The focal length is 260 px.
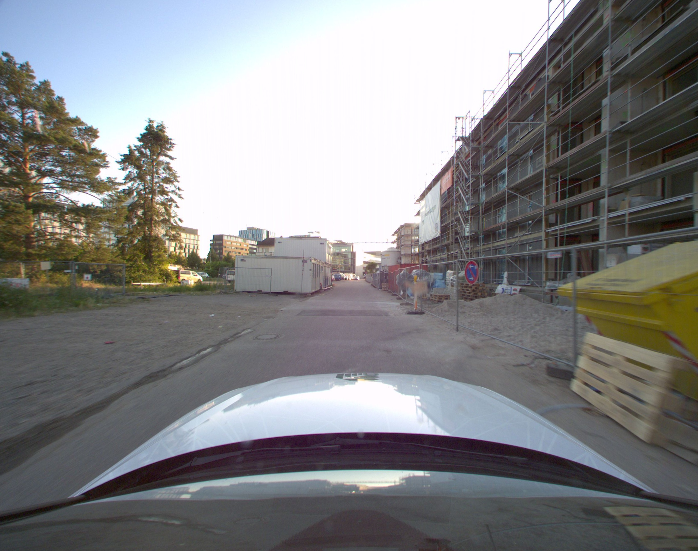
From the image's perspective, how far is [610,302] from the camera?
11.1ft

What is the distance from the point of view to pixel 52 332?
20.1 feet

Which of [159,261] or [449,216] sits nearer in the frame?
[449,216]

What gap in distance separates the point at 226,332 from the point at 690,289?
8.34 m

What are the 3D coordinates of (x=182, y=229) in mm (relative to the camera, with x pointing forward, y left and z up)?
(32756, 21530, 5571)

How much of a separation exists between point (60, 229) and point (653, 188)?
132ft

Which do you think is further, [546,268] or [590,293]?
[546,268]

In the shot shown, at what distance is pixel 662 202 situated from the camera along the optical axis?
8.71m

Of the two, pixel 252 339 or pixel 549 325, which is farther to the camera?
pixel 549 325

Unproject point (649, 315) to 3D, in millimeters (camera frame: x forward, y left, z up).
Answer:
(2967, -3361, -466)

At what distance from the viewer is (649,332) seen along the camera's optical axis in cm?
307

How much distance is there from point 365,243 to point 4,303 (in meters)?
33.3

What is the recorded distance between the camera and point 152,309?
1045 centimetres

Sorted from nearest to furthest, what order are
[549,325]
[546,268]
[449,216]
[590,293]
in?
[590,293]
[549,325]
[546,268]
[449,216]

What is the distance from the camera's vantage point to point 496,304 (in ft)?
34.3

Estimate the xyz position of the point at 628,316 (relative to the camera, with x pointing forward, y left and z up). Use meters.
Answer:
(3.30, -3.47, -0.53)

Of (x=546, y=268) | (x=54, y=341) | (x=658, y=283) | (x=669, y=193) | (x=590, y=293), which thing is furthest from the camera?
(x=546, y=268)

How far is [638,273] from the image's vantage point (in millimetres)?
3368

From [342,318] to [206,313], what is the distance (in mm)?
5267

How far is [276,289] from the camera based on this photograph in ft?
67.0

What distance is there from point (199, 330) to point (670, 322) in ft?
28.7

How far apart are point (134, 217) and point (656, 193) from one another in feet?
146

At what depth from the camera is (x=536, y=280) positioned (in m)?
13.0
